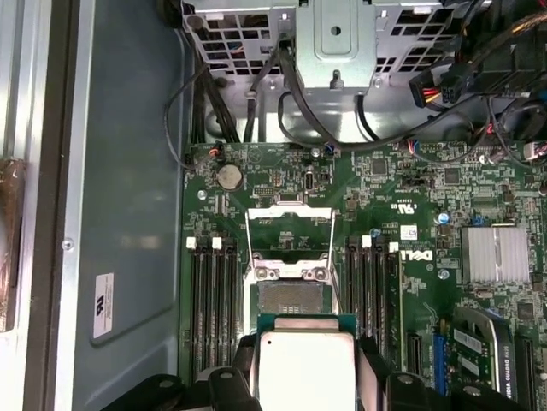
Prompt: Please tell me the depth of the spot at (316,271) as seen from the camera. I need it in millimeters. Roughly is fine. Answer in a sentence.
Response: Along the camera's viewing axis, the spot at (316,271) is 266 millimeters out.

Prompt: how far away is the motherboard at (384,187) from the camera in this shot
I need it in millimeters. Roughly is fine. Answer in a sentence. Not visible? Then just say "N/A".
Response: As far as I can tell, the motherboard at (384,187) is 275 millimeters from the camera.

